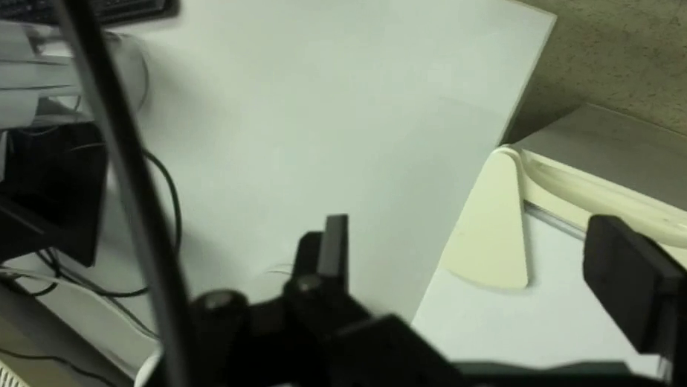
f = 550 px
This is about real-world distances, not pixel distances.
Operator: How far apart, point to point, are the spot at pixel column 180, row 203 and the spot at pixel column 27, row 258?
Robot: The real-world distance between the spot at pixel column 180, row 203 and the spot at pixel column 27, row 258 is approximately 424 mm.
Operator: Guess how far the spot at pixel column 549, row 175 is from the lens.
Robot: The camera is separated from the spot at pixel column 549, row 175 by 438 mm.
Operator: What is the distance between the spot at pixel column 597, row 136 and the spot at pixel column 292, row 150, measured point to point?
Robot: The vector from the spot at pixel column 597, row 136 to the spot at pixel column 292, row 150 has a length of 377 mm.
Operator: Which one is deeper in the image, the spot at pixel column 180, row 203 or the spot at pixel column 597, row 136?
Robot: Seen from the camera, of the spot at pixel column 597, row 136 and the spot at pixel column 180, row 203 the further one is the spot at pixel column 180, row 203.
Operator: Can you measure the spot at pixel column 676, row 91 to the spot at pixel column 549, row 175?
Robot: Straight-line distance, the spot at pixel column 676, row 91 to the spot at pixel column 549, row 175: 816 mm.
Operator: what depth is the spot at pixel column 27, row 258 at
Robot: The camera is separated from the spot at pixel column 27, row 258 by 1040 mm.
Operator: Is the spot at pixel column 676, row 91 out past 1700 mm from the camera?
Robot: no
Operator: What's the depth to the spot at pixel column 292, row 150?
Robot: The spot at pixel column 292, row 150 lies at roughly 697 mm from the camera.
